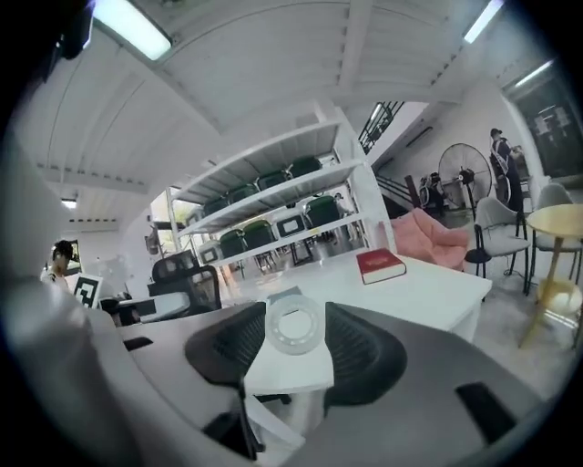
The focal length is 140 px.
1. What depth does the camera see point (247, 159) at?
126.8cm
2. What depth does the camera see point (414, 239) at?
139.1cm
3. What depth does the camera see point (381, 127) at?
378.1cm
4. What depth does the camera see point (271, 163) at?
153.8cm
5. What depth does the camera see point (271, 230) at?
136.2cm
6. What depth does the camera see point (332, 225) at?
110.9cm
